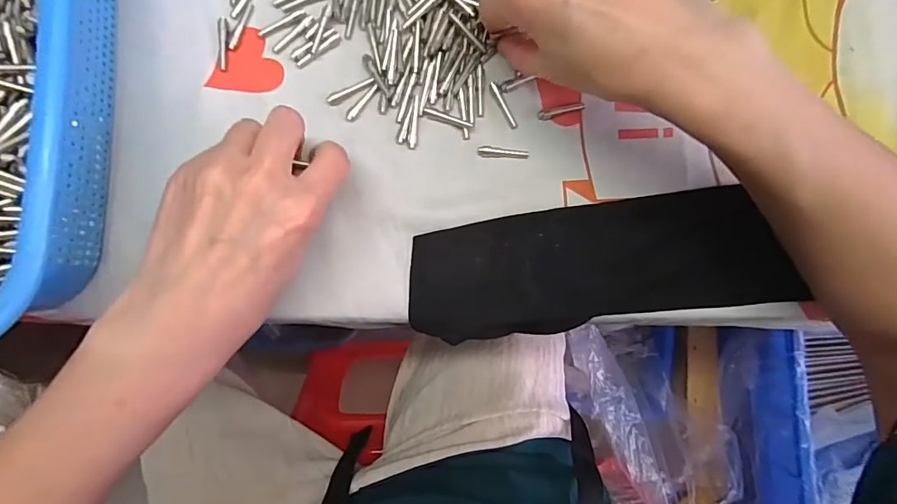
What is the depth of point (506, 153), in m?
0.273
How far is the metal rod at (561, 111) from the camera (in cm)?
28.0
